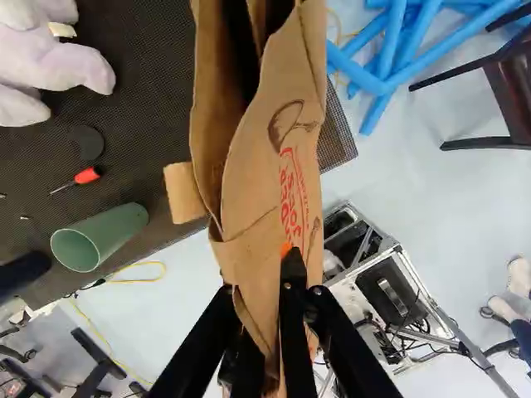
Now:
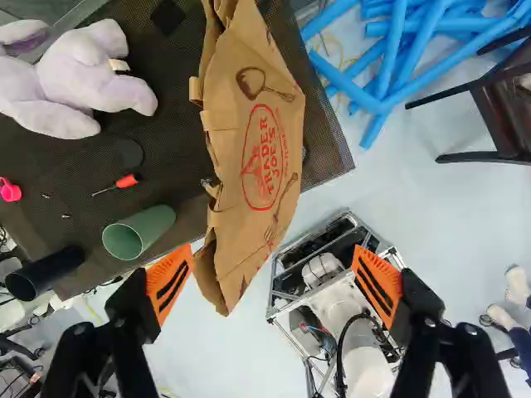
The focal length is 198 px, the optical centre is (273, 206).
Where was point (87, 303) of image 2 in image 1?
[75, 305]
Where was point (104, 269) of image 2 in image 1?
[73, 276]
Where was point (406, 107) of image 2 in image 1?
[410, 89]
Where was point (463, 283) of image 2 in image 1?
[464, 276]
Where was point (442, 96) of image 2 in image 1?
[452, 75]
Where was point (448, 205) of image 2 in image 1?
[452, 195]
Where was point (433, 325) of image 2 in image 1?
on the gripper
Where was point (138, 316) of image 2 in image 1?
on the gripper
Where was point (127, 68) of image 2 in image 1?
[73, 34]
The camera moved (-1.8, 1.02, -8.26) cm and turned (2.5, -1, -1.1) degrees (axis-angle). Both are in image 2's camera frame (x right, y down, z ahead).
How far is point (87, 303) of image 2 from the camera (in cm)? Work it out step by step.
Same point in image 1: (75, 305)
Lens distortion: too large to triangulate
Estimated depth ~ 149.8 cm
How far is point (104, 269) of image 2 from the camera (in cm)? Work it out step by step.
Same point in image 1: (73, 276)
Lens distortion: too large to triangulate
Estimated depth ~ 64.2 cm
